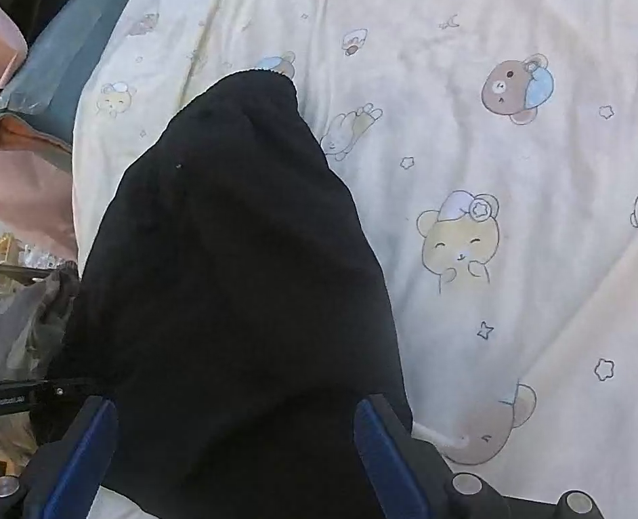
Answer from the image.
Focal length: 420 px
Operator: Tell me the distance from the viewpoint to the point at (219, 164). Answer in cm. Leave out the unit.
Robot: 25.8
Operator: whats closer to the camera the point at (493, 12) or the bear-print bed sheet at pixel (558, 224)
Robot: bear-print bed sheet at pixel (558, 224)
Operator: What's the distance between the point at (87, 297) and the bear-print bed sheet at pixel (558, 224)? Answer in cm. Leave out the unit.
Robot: 34.1
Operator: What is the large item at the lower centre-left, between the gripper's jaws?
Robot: A piece of black fabric
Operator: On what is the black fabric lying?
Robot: On the white printed cloth
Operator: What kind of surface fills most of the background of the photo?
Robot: A white cloth with a cartoon print
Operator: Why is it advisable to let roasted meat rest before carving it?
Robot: Resting allows the juices to redistribute, so that the meat stays moist when it is cut.
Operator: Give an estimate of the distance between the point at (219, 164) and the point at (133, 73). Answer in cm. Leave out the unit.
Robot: 30.3
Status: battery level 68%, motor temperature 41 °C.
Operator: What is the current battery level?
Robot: The battery level is 68%.
